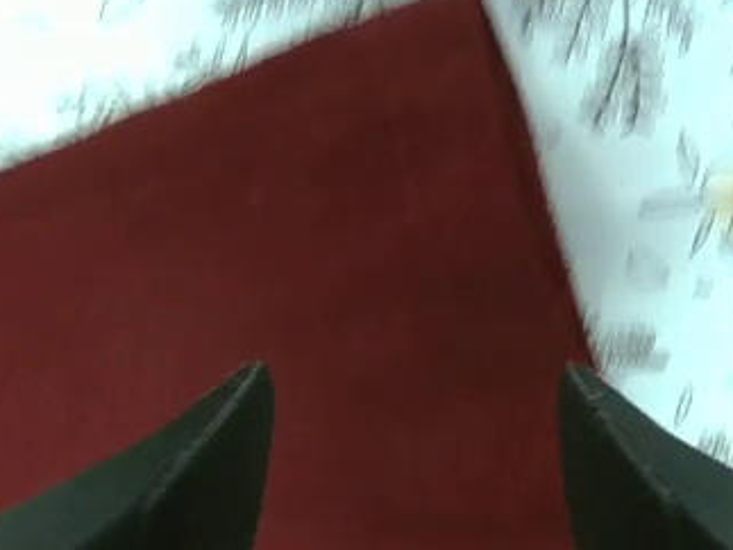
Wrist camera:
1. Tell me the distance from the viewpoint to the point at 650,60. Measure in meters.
0.158 m
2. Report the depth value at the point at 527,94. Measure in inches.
6.4 in
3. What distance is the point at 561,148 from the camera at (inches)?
6.5 in
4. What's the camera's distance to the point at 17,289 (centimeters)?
18.8 cm
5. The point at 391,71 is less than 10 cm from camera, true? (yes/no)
no
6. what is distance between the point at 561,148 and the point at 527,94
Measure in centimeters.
1.2 cm
